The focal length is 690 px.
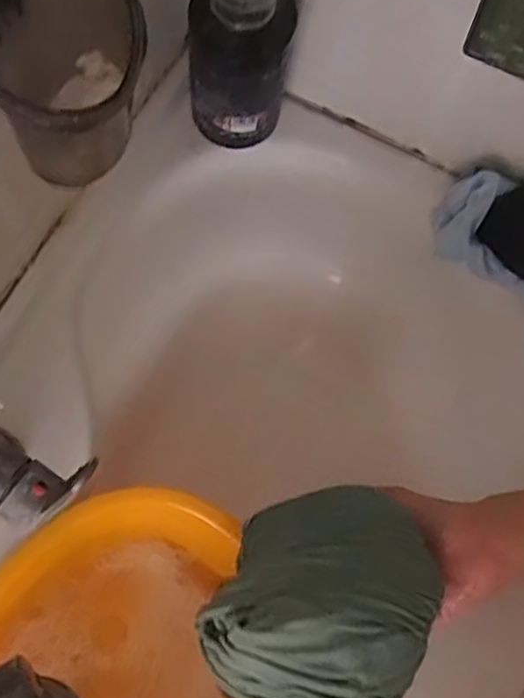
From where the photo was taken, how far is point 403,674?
41.0 centimetres

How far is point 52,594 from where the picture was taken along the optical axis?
553 mm

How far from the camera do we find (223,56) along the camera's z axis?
508 mm

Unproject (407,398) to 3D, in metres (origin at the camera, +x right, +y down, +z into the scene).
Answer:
(0.141, 0.049, 0.678)

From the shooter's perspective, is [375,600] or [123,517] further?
[123,517]

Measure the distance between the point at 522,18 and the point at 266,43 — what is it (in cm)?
18.4

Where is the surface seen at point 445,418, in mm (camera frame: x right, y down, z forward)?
(176, 67, 671)

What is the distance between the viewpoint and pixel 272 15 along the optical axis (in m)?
0.51

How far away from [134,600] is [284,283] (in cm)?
32.0

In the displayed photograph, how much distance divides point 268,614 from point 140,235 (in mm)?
414

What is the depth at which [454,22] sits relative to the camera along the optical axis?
579 millimetres

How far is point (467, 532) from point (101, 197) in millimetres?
452

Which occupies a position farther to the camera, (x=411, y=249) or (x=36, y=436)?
(x=36, y=436)

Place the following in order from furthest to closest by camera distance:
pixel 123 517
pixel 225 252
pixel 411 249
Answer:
pixel 225 252 → pixel 411 249 → pixel 123 517

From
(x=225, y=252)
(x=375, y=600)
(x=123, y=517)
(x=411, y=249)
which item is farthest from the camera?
(x=225, y=252)

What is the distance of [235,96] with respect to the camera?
1.780 feet

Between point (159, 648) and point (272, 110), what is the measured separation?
0.45 meters

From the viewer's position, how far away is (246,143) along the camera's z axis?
614mm

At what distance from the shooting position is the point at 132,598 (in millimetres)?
563

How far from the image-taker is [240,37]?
0.51 metres

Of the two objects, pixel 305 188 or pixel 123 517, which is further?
pixel 305 188

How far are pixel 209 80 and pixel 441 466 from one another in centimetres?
41.5

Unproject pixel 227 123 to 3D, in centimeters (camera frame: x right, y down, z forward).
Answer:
(-2.9, -19.0, 58.6)
